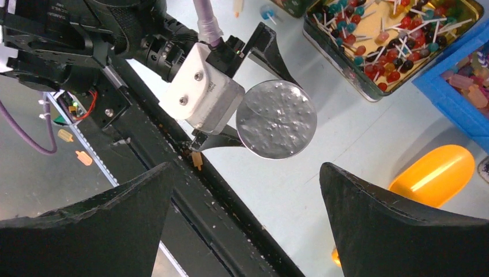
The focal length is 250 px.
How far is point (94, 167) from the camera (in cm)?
44.6
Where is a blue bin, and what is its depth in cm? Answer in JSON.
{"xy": [457, 109], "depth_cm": 32.2}
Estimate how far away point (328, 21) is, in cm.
38.8
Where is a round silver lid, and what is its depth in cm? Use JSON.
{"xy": [275, 112], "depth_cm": 26.1}
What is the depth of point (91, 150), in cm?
45.0
